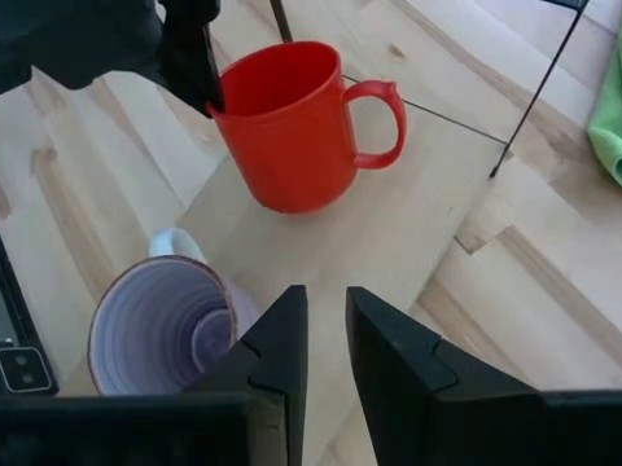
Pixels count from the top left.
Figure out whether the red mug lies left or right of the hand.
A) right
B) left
B) left

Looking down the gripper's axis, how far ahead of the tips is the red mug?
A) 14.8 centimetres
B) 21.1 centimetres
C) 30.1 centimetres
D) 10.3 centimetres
A) 14.8 centimetres

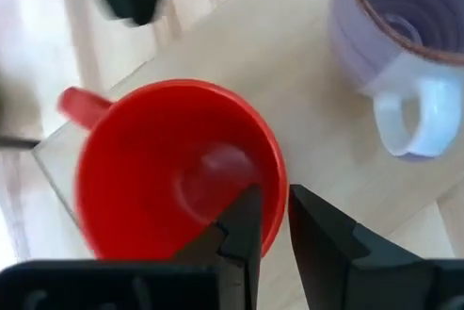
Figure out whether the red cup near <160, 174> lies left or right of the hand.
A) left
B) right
A) left

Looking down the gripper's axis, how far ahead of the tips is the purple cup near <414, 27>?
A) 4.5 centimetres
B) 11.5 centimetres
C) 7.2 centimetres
B) 11.5 centimetres

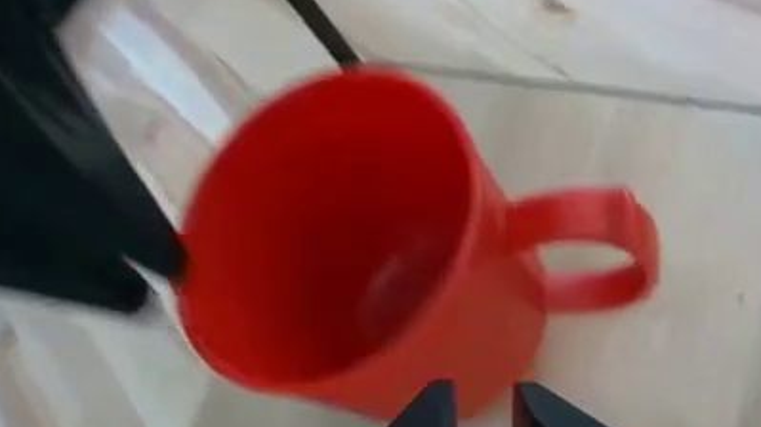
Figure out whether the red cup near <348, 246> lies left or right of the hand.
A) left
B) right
A) left

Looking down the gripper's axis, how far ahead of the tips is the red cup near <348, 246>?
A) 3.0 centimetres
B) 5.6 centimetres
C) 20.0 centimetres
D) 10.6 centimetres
D) 10.6 centimetres

